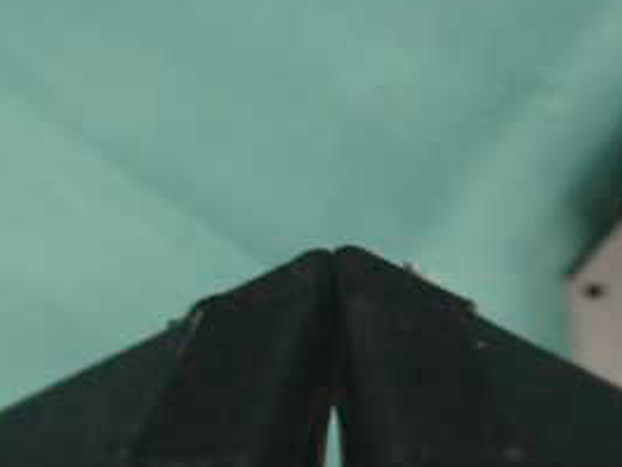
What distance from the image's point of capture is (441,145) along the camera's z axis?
16.33 inches

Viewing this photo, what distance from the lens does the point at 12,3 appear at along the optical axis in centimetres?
40.3

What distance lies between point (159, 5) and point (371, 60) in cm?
5.8

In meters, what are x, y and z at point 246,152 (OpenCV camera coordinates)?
(-0.018, -0.022, 0.418)

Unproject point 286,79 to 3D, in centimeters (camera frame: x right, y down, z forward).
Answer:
(-0.7, -4.1, 40.9)

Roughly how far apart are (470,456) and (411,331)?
0.029 metres

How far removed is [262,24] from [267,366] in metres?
0.295

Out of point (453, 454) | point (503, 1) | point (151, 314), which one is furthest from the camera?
point (151, 314)

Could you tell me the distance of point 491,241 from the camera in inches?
16.75

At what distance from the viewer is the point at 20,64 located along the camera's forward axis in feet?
1.346

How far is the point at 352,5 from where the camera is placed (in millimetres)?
400

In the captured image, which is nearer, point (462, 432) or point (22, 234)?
point (462, 432)

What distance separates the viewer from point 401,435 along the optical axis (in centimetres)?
10.3

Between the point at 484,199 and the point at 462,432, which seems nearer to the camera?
the point at 462,432

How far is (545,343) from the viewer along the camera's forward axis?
438mm

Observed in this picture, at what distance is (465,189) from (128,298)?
101mm

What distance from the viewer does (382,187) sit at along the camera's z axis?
1.380 feet

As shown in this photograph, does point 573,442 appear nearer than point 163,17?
Yes

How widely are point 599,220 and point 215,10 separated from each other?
120mm

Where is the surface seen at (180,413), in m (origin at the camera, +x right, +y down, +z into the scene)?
(-0.009, 0.012, 0.104)

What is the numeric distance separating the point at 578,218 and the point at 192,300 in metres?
0.111

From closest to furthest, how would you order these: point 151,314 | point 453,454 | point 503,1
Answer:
point 453,454 → point 503,1 → point 151,314

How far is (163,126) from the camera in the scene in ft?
1.364
